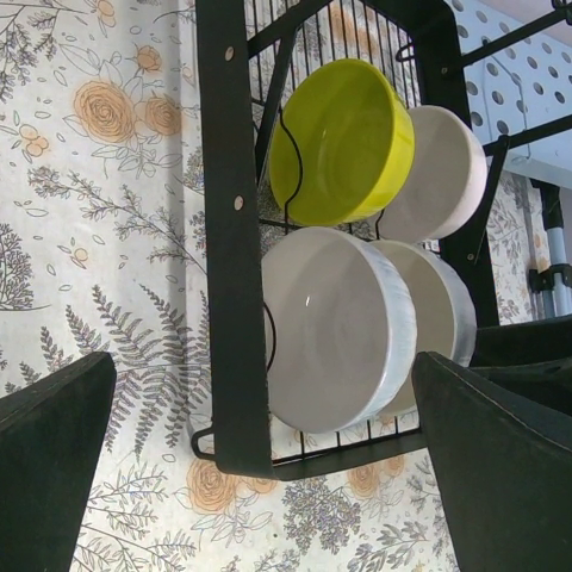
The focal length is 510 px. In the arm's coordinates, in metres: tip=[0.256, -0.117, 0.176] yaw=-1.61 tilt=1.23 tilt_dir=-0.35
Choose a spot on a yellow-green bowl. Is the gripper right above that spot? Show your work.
Yellow-green bowl: pixel (347, 119)
Where the gripper would land: (62, 382)
Error right in the image ≈ 0.154 m
Error up in the image ≈ 0.187 m
Image right, in the arm's axes = (cos(yaw), sin(yaw)) = (cos(-1.61), sin(-1.61)) = (-0.039, -0.999)
Image up, in the arm's axes = (-sin(yaw), cos(yaw)) = (0.999, -0.039)
Move = error right * image right + error up * image up = 0.154 * (-0.039, -0.999) + 0.187 * (0.999, -0.039) = (0.181, -0.161) m
Goal = tip + move = (0.256, -0.117) + (0.181, -0.161) = (0.437, -0.278) m
Length of the move = sqrt(0.181^2 + (-0.161)^2) = 0.242 m
Lined up (within 0.02 m)? 0.242 >= 0.02, so no
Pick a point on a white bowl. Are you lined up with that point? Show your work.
White bowl: pixel (336, 292)
Where the gripper would land: (62, 382)
Error right in the image ≈ 0.126 m
Error up in the image ≈ 0.055 m
Image right, in the arm's axes = (cos(yaw), sin(yaw)) = (cos(-1.61), sin(-1.61)) = (-0.039, -0.999)
Image up, in the arm's axes = (-sin(yaw), cos(yaw)) = (0.999, -0.039)
Move = error right * image right + error up * image up = 0.126 * (-0.039, -0.999) + 0.055 * (0.999, -0.039) = (0.050, -0.128) m
Goal = tip + move = (0.256, -0.117) + (0.050, -0.128) = (0.306, -0.245) m
Length of the move = sqrt(0.050^2 + (-0.128)^2) = 0.137 m
Lined up (within 0.02 m)? 0.137 >= 0.02, so no
